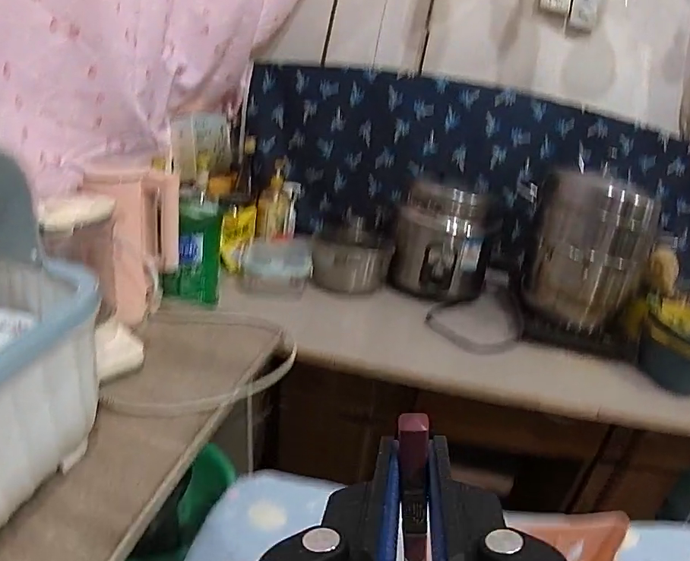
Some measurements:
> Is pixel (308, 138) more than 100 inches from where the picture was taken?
no
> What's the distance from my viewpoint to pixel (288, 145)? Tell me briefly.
Seen from the camera, pixel (288, 145) lies at a depth of 1.312 meters.
